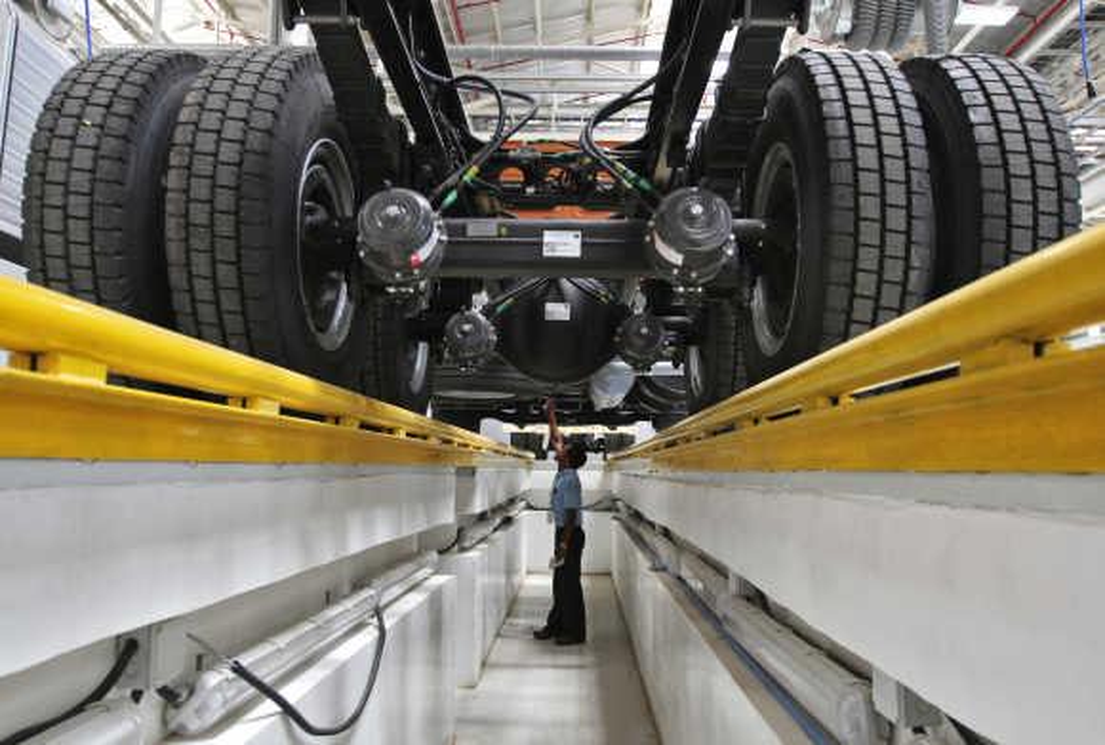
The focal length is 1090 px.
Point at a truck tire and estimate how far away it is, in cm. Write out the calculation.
Position in the image: (265, 216)
Opposite edges: (239, 52), (292, 368)
Apparent size = √((292 - 239)² + (368 - 52)²) = 320 px
True size ≈ 111.2 cm
Distance from the camera = focal length · true size / apparent size = 1090 · 111.2 / 320 = 378.8 cm
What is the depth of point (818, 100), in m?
3.736
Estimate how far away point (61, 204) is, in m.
3.672
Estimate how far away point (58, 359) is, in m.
2.074
